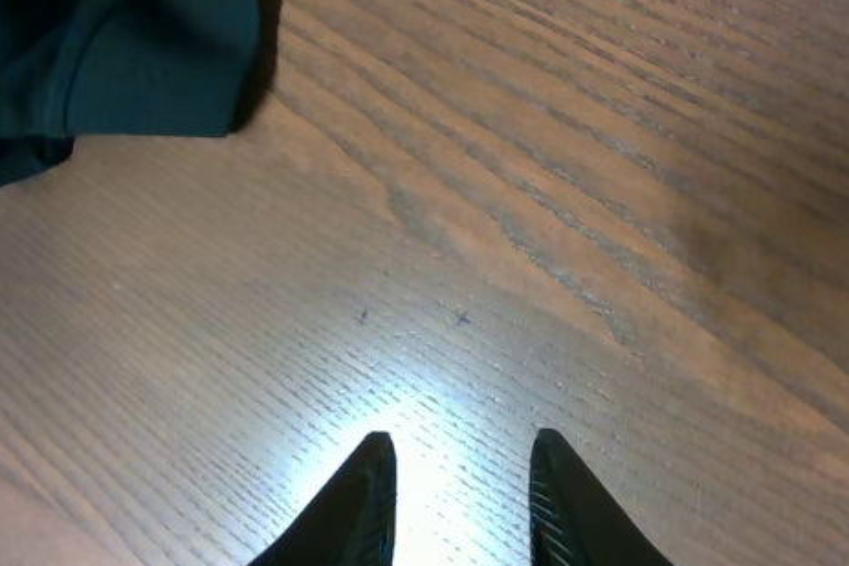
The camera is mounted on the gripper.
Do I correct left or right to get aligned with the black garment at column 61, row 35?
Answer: Left
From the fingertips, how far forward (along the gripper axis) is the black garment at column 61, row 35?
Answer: Around 19.8 cm
